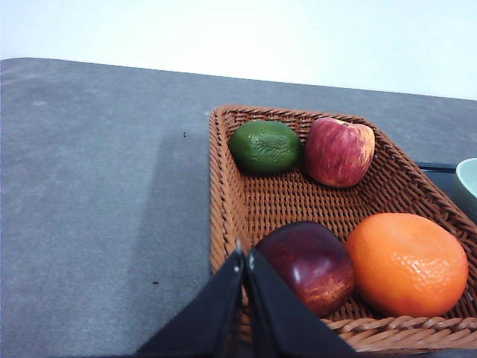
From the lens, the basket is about 32.9cm away.
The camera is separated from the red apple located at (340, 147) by 33.4cm.
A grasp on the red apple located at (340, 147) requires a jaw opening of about 6.8cm.
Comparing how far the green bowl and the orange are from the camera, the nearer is the orange.
